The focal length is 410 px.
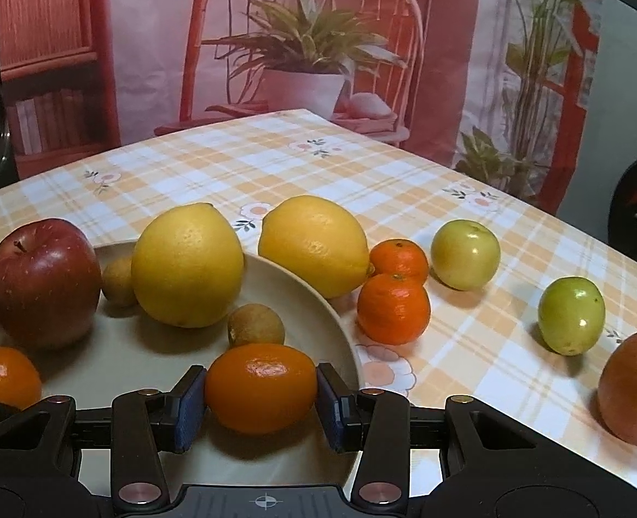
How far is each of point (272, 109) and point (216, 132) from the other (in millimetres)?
199

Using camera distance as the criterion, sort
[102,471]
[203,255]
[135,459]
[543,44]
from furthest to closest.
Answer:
[543,44] > [203,255] > [102,471] > [135,459]

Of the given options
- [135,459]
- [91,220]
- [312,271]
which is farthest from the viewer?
[91,220]

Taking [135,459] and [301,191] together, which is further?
[301,191]

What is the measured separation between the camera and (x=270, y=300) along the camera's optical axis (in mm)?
207

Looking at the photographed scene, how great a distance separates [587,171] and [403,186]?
4.052ft

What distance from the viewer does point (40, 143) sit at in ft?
1.845

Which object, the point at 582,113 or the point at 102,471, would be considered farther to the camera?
the point at 582,113

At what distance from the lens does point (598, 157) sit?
1188mm

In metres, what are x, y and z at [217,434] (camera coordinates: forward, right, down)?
(0.151, -0.040, 0.071)

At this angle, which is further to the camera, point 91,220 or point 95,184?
point 95,184

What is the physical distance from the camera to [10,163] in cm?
85.9

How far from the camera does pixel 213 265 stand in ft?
0.580

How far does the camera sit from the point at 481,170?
32.81 inches

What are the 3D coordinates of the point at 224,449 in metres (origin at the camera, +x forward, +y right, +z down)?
(0.146, -0.036, 0.075)

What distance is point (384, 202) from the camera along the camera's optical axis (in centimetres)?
36.2

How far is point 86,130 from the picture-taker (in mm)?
582

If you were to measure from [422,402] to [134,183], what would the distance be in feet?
1.017

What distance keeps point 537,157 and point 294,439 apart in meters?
0.920

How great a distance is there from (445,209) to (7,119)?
68.7 centimetres

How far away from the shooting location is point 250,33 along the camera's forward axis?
1.909 ft

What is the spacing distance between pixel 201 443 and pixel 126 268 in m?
0.101

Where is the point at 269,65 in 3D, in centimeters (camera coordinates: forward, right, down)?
(62.1, -7.3, -32.1)
